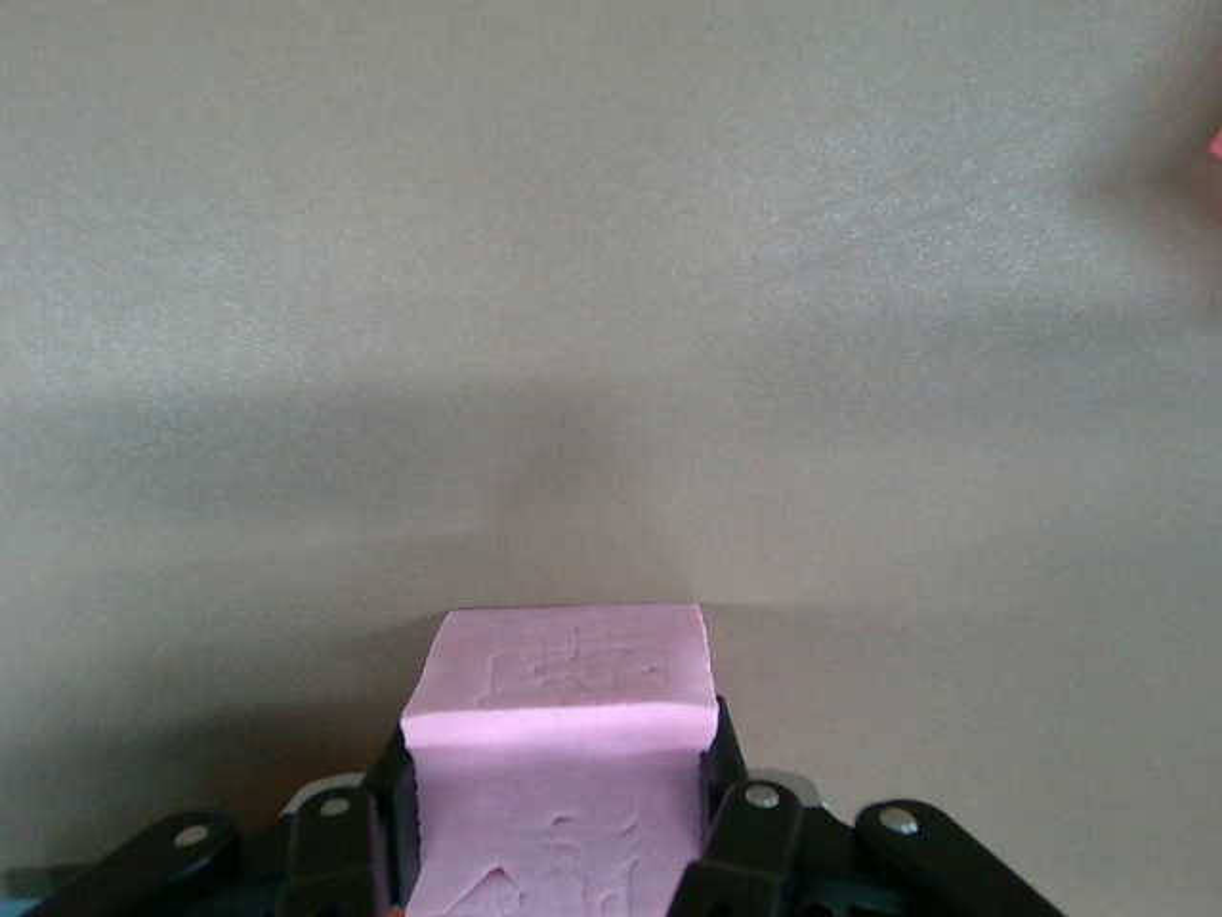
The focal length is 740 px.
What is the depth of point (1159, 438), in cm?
17.6
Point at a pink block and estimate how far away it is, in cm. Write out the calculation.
Location: (558, 725)
Endpoints: (417, 761), (697, 761)
Span in pixels = 697 − 417 = 280 px
Actual span ≈ 5.0 cm
Depth = focal length × actual span / span in pixels = 740 × 5.0 / 280 = 13.2 cm
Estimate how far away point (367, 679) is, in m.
0.186
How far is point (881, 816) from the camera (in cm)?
10.7
